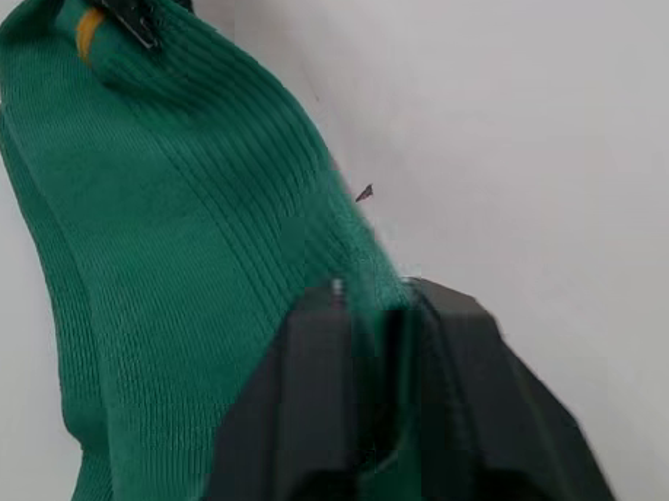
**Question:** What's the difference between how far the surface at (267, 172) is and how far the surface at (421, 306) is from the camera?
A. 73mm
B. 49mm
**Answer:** B

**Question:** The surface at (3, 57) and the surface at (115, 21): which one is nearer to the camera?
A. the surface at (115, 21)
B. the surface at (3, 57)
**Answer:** A

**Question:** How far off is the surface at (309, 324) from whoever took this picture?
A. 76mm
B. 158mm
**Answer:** A

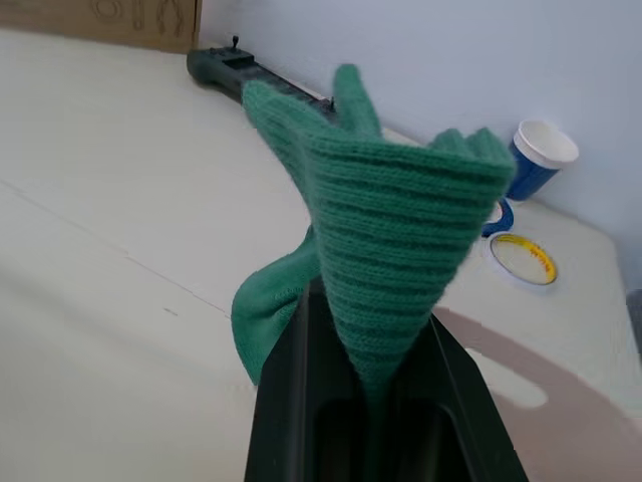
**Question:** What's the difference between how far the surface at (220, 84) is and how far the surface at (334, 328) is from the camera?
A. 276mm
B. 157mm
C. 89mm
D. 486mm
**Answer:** D

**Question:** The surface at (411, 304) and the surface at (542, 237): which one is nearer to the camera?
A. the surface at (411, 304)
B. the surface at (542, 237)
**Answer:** A

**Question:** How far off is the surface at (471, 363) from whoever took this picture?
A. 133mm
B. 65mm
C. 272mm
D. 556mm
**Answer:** B

